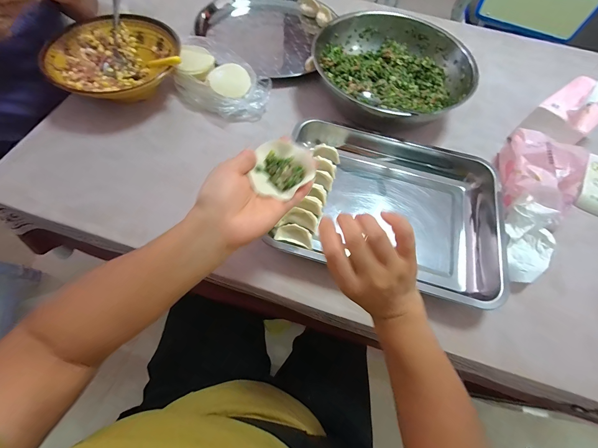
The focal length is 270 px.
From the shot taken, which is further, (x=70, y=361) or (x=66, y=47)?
(x=66, y=47)

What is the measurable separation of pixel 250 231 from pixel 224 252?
3.3 centimetres

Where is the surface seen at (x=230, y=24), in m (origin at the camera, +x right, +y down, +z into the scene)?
(-0.164, -0.479, 0.643)

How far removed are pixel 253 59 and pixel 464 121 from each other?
1.602ft

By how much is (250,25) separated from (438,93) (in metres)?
0.473

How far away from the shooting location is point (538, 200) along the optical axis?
43.0 centimetres

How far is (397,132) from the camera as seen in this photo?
562 mm

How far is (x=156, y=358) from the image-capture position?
484 mm

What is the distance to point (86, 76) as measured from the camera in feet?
1.597

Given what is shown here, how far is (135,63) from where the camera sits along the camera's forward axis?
1.813 ft

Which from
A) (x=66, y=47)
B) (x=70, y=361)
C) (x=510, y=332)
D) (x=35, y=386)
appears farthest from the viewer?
(x=66, y=47)

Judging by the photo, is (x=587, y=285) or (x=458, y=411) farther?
(x=587, y=285)

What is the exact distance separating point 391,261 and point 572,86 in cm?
59.8

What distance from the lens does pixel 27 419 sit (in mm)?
228

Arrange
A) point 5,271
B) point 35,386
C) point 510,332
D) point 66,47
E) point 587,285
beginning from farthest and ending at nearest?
point 5,271
point 66,47
point 587,285
point 510,332
point 35,386

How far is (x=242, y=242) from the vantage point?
262 mm

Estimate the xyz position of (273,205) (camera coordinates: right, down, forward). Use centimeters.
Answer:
(-2.6, -2.0, 27.8)

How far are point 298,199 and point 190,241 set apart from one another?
0.384 feet

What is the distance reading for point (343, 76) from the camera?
54.8 cm

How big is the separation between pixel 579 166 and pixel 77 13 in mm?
978

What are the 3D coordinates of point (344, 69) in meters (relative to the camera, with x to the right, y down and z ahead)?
(0.094, -0.318, 0.550)

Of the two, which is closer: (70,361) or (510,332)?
(70,361)

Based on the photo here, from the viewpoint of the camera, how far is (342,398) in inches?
22.11
